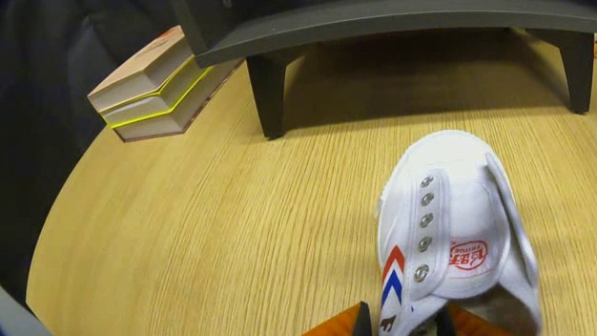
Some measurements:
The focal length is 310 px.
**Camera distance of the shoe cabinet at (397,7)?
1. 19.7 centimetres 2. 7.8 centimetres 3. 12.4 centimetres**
1. 19.7 centimetres

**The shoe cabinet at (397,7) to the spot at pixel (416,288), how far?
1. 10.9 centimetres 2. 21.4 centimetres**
2. 21.4 centimetres

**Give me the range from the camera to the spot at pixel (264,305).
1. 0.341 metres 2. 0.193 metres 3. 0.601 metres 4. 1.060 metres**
2. 0.193 metres

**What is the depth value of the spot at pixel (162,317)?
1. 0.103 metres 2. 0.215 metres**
2. 0.215 metres

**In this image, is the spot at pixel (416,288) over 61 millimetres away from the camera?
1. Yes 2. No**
1. Yes

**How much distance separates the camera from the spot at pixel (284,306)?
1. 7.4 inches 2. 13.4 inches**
1. 7.4 inches

